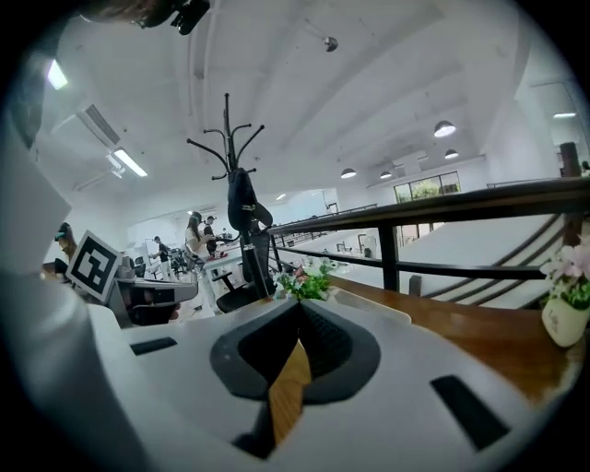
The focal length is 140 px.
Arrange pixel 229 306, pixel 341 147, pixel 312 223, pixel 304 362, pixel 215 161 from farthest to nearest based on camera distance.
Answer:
pixel 341 147
pixel 215 161
pixel 229 306
pixel 312 223
pixel 304 362

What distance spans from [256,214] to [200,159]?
13.613ft

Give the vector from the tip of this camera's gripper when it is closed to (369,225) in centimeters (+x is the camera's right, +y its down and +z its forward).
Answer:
(29.1, -8.3, 41.7)

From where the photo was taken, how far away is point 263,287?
25.48 inches

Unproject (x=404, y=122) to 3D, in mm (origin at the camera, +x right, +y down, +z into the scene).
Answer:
(3104, -3259, 2833)

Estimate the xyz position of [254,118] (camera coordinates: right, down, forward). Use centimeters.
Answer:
(-100.9, -265.0, 260.8)

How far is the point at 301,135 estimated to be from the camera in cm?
362.9

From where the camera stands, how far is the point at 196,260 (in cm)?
178.8

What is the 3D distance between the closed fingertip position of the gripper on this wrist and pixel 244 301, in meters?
1.326

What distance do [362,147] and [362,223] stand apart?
531.6cm

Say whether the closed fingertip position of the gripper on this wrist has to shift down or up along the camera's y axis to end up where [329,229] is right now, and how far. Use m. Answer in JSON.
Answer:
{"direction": "up", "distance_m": 0.074}

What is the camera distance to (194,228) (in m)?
1.894

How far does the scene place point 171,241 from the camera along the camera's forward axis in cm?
365.6

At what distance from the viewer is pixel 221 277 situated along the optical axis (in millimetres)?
1386

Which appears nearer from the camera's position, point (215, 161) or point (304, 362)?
point (304, 362)

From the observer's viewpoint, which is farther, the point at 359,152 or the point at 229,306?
the point at 359,152

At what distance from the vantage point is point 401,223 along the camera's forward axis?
1.345 ft

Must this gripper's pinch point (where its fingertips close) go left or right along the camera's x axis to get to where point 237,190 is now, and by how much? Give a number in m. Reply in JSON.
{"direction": "left", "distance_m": 0.241}

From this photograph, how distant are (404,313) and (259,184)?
14.270ft

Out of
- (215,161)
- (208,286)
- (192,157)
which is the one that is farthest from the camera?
(215,161)

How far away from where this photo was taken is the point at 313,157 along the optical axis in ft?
14.763

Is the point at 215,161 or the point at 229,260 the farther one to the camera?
the point at 215,161

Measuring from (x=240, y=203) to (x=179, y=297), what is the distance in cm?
44.8

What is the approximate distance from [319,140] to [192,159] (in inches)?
150.80

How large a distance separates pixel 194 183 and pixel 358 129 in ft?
16.696

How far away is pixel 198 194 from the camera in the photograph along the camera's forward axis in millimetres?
3517

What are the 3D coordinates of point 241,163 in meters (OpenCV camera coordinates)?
(-1.638, -2.011, 3.632)
